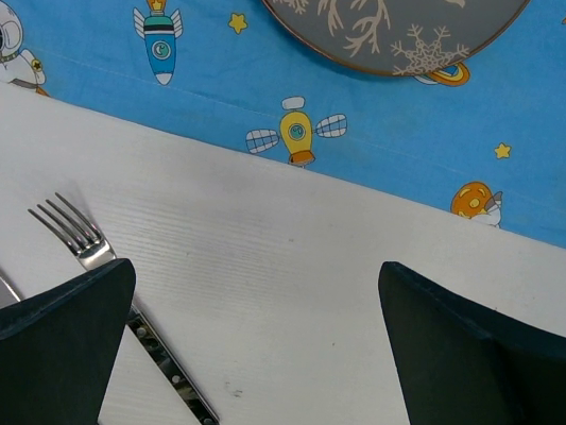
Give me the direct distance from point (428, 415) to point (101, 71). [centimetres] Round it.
It's about 26 cm.
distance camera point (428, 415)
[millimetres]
I'd say 104 mm.
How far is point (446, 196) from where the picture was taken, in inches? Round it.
Approximately 12 in.
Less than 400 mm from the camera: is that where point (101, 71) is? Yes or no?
yes
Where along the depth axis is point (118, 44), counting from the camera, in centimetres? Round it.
About 26 cm.
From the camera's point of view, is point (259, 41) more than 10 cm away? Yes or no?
yes
